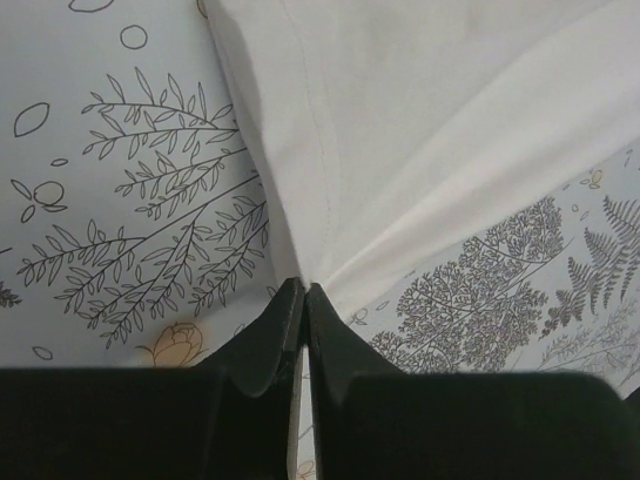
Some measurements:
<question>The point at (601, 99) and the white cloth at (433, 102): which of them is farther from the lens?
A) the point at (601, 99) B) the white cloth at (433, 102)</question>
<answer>A</answer>
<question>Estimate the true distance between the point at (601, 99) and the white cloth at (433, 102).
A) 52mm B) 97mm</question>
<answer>B</answer>
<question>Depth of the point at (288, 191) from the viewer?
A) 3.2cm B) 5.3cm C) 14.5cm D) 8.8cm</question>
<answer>C</answer>
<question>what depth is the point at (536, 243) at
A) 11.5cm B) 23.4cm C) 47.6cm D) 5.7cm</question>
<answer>B</answer>
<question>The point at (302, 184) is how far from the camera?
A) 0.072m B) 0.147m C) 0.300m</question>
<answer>B</answer>
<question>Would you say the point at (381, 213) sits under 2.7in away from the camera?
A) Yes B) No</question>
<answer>B</answer>
